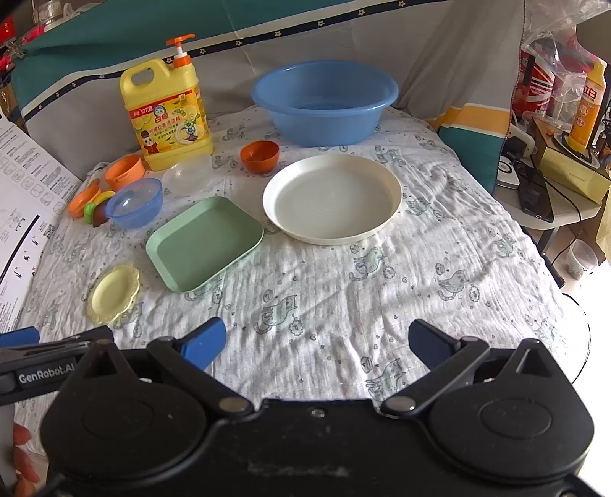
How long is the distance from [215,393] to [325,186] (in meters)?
0.38

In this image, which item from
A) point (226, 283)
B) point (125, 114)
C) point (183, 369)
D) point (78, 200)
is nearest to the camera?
point (183, 369)

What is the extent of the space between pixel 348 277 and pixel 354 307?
37 millimetres

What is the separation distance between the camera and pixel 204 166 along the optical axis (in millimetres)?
428

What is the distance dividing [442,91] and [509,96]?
0.636ft

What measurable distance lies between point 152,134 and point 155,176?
0.09m

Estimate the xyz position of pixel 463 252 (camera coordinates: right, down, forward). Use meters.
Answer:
(0.177, 0.000, 0.311)

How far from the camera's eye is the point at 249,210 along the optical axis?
1.284 feet

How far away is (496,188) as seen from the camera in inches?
18.21

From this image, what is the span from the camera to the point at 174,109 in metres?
0.41

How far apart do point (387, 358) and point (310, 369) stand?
0.07 meters

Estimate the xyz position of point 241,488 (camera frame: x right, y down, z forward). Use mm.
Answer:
(-12, 39, 34)

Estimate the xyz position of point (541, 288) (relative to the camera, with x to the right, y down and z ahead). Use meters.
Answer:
(0.277, 0.044, 0.267)

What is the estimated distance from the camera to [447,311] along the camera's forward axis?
262 millimetres

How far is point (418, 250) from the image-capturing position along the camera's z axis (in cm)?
31.6

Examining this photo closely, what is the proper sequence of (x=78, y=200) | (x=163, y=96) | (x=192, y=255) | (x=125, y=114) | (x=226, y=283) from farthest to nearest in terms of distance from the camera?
(x=125, y=114) > (x=78, y=200) > (x=163, y=96) > (x=192, y=255) > (x=226, y=283)

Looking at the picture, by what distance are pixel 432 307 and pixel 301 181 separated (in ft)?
0.87

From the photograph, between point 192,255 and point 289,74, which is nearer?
point 192,255

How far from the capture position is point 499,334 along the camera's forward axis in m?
0.24

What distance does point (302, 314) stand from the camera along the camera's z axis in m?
0.28

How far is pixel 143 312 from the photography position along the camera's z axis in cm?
28.6

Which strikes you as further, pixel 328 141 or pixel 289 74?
pixel 289 74

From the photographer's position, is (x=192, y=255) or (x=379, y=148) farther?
(x=379, y=148)
